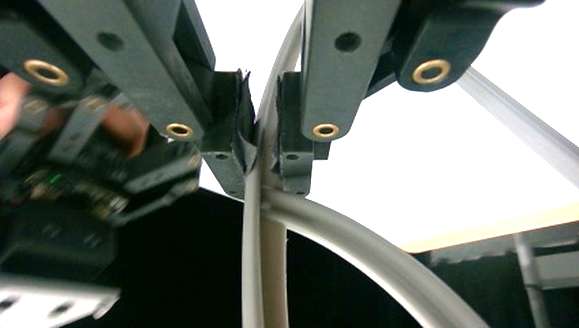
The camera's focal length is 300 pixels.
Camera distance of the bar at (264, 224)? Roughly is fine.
9 centimeters
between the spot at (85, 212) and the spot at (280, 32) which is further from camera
The spot at (280, 32)
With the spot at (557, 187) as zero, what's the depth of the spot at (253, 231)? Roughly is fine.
-23 centimeters
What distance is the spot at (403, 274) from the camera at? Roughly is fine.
7 centimeters
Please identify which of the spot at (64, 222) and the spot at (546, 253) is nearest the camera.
The spot at (64, 222)
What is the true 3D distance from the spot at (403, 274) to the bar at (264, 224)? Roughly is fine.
4 centimeters
